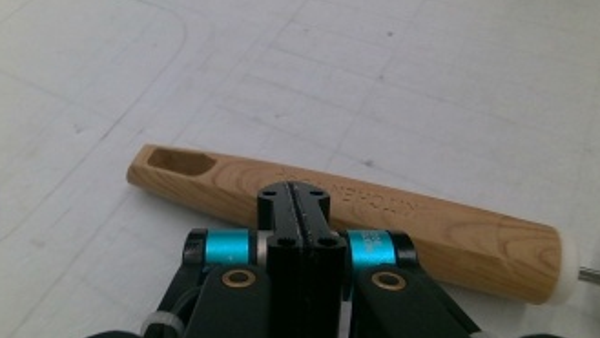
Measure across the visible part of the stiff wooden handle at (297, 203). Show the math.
Real span ≈ 12.3 cm
Edges: (132, 162), (577, 274)
Span in the image = sqrt((577 - 132)^2 + (274 - 162)^2) = 459 px
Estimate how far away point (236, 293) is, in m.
0.06
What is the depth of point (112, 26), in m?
0.19
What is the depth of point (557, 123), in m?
0.13
